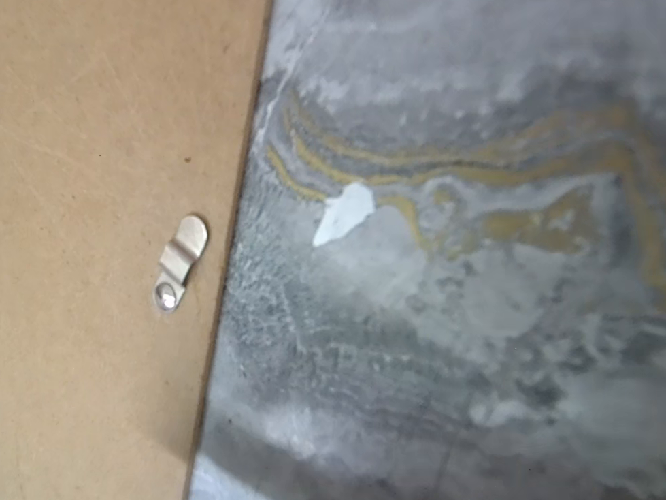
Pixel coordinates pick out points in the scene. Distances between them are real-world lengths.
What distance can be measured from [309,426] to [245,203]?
0.044 metres

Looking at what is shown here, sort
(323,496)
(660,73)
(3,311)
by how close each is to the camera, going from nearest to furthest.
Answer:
1. (660,73)
2. (323,496)
3. (3,311)

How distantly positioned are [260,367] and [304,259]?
24mm

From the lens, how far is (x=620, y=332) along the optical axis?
7.7 cm

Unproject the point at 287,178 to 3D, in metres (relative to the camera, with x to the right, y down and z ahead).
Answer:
(-0.010, -0.013, 0.089)

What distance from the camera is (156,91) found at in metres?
0.093

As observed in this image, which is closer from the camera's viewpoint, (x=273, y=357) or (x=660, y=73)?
(x=660, y=73)

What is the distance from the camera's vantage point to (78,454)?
0.116m

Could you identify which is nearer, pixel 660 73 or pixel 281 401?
pixel 660 73

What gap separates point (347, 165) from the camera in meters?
0.086

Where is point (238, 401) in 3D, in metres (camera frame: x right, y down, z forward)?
(-0.021, 0.032, 0.098)

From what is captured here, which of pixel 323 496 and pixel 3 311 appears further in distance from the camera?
pixel 3 311

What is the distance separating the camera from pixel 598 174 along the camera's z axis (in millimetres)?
76

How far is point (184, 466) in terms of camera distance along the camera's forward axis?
0.104 metres

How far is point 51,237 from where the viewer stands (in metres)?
0.108

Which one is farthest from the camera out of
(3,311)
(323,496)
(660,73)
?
(3,311)

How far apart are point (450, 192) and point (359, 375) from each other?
34mm

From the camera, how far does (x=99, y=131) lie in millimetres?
99

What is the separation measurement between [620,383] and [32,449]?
0.481ft

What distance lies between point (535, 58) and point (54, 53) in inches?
3.87

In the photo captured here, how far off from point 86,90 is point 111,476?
0.316 feet

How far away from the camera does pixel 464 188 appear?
8.1cm

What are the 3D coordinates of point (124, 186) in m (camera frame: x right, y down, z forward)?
(-0.049, -0.014, 0.099)
